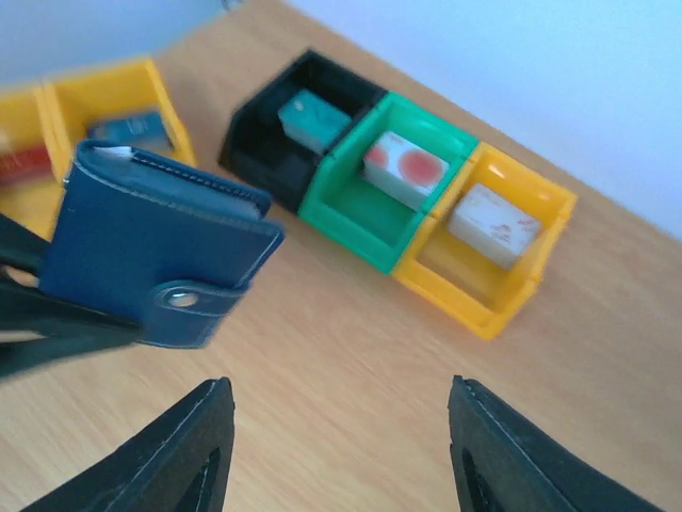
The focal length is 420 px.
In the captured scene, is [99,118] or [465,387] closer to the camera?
[465,387]

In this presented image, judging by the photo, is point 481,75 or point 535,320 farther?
point 481,75

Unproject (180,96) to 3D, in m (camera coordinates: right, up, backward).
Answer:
(-0.216, 0.214, -0.570)

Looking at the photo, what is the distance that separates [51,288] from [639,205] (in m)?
0.621

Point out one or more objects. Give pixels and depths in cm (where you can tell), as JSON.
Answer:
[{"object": "yellow bin", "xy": [480, 289], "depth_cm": 46.8}, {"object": "black bin", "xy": [268, 149], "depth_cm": 53.8}, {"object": "green bin", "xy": [352, 219]}, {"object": "card holder", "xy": [155, 245], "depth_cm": 15.7}]

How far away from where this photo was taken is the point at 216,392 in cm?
8.6

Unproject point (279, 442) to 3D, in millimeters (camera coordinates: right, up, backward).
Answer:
(-54, -174, -384)

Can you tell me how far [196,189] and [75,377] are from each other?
34.3cm

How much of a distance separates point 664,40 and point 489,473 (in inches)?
19.50

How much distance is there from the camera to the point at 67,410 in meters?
0.382

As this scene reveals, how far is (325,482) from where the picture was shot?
1.220 feet

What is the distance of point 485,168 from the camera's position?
1.551 feet

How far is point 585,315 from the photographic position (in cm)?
46.6

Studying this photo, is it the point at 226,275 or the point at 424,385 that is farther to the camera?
the point at 424,385

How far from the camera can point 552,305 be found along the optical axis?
0.469m

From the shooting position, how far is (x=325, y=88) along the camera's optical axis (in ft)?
1.753

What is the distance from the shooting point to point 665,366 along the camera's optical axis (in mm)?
446

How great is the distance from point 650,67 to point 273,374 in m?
0.490
